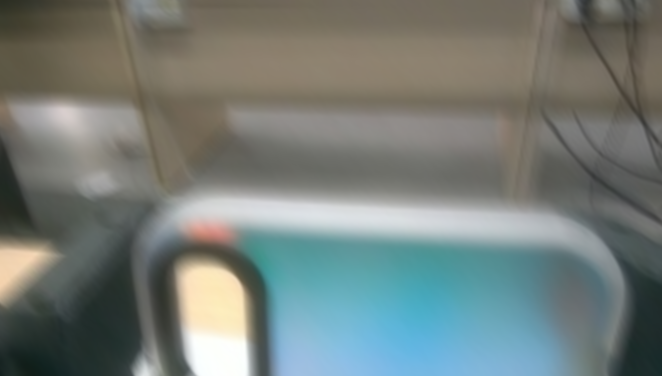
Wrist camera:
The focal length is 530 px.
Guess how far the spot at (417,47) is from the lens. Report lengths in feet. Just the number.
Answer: 4.8
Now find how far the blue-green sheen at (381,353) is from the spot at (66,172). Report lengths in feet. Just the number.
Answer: 7.3
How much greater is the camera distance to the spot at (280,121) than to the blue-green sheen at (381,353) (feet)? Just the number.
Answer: 7.5
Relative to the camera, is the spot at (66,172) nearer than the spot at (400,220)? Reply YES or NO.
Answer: NO
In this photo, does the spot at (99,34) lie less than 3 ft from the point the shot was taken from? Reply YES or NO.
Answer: NO
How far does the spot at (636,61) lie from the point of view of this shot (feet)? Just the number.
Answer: 4.4
